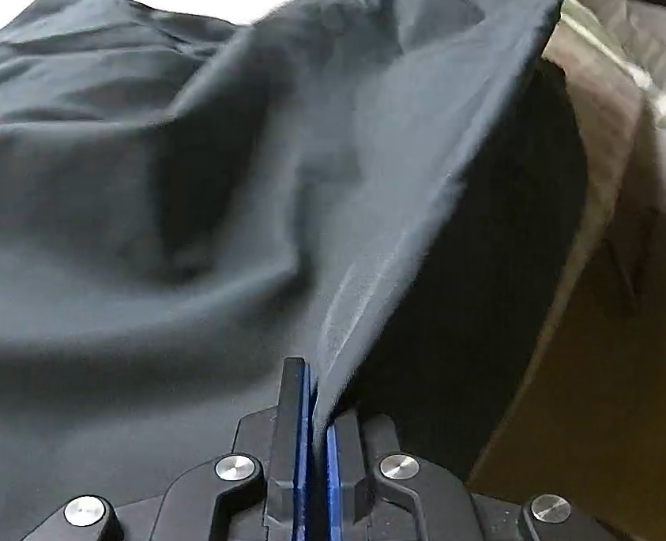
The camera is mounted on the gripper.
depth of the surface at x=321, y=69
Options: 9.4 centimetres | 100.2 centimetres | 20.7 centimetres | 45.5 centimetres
20.7 centimetres
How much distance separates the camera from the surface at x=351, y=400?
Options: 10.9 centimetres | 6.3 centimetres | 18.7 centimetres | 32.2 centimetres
10.9 centimetres
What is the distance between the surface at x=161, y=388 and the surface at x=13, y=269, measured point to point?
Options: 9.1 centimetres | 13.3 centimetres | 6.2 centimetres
6.2 centimetres
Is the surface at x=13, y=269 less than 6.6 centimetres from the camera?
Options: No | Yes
No
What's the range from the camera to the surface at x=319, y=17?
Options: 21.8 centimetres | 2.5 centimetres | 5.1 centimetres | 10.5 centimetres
21.8 centimetres
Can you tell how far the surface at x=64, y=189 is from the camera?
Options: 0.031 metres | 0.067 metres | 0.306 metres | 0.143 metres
0.143 metres
